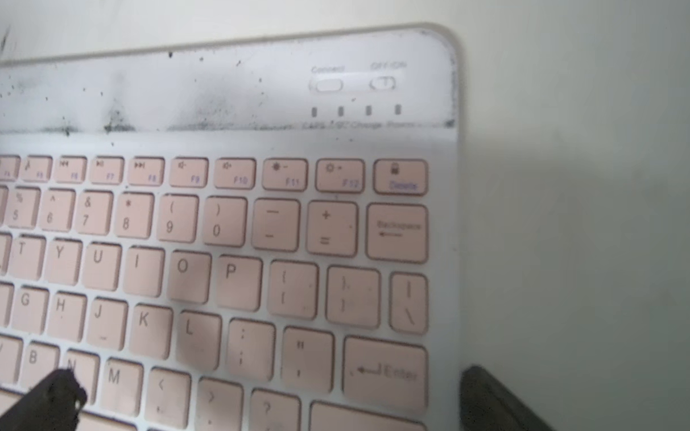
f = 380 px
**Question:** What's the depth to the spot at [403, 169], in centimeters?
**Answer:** ~11.6cm

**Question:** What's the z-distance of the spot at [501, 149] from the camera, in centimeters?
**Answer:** ~11.3cm

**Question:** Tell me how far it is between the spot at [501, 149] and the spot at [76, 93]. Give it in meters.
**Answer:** ~0.151m

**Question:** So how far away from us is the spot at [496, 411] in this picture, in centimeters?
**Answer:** ~9.3cm

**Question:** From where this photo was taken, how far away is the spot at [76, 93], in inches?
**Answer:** ~5.2in

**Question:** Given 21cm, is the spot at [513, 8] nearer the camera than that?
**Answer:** yes

